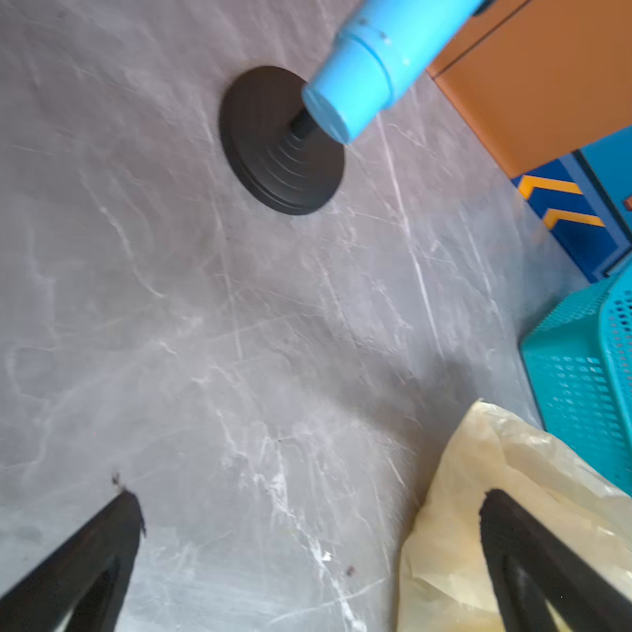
How far is it from the fingertips to the teal basket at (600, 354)? 42.2 cm
Give the depth of the black round stand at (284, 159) relative to the camera. 27.9 cm
Left or right of the gripper: the black round stand? Left
